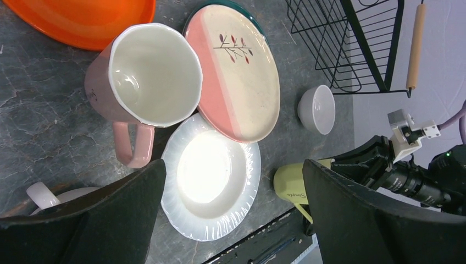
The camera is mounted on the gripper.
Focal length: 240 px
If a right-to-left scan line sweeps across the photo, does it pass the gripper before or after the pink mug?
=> before
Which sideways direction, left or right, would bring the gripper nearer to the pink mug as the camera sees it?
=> left
